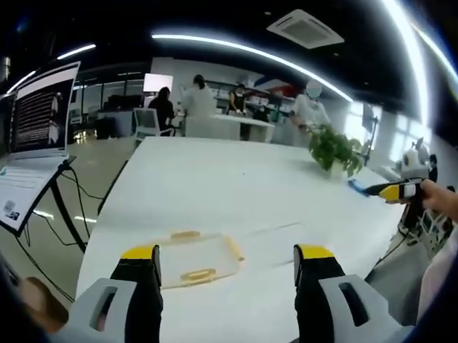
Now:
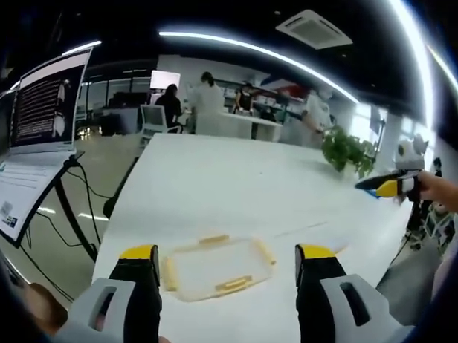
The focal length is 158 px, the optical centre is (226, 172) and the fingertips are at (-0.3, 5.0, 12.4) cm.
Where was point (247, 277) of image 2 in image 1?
[210, 269]
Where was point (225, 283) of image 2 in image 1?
[188, 274]
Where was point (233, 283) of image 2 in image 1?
[195, 273]
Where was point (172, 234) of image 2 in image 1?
[151, 230]
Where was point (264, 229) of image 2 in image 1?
[244, 225]
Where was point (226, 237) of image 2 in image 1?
[197, 234]
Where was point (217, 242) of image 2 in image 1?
[188, 238]
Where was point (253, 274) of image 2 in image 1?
[217, 267]
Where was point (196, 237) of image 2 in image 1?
[170, 233]
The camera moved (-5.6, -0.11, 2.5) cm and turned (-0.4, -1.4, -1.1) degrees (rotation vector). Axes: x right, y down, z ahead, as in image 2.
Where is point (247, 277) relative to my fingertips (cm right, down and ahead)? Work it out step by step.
Match in image 1: (210, 269)
Lens distortion: too large to triangulate
Estimated depth: about 20.5 cm
Right of the camera: about 3.2 cm
Down from the camera: about 16.4 cm
Offset = (right, down, depth) - fingertips = (3.2, 16.4, 20.5) - (-0.3, 5.0, 12.4) = (3.5, 11.4, 8.1) cm
Would closing now pinch that exact spot? no
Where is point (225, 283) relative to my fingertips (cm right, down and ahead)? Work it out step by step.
Match in image 1: (188, 274)
Lens distortion: too large to triangulate
Estimated depth: about 18.6 cm
Right of the camera: about -0.1 cm
Down from the camera: about 16.1 cm
Offset = (right, down, depth) - fingertips = (-0.1, 16.1, 18.6) - (-0.3, 5.0, 12.4) = (0.2, 11.1, 6.2) cm
Would closing now pinch that exact spot? no
